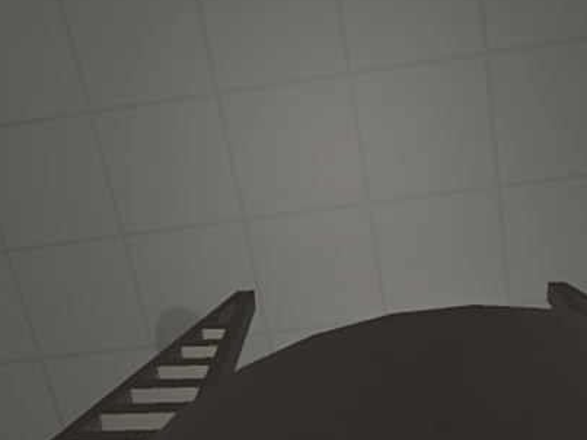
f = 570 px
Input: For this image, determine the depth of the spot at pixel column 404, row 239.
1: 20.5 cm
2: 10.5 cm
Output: 1
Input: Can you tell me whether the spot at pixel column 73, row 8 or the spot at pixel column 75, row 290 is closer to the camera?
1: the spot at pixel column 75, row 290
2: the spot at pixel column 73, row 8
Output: 2
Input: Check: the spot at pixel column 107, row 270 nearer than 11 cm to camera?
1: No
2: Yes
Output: 1
